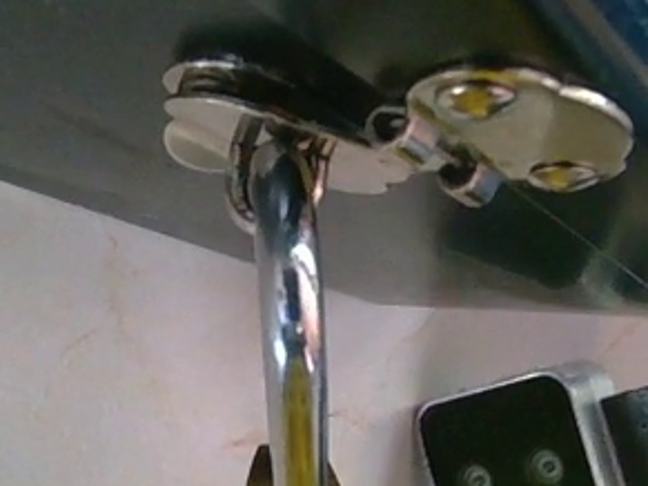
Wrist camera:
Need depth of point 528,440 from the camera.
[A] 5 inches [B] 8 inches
B
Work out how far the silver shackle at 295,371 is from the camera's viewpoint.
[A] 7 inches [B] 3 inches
B
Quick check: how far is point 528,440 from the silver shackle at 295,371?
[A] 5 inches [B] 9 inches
A
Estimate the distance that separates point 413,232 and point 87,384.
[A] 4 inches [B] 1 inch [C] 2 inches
C
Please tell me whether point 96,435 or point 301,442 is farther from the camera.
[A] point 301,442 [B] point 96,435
B
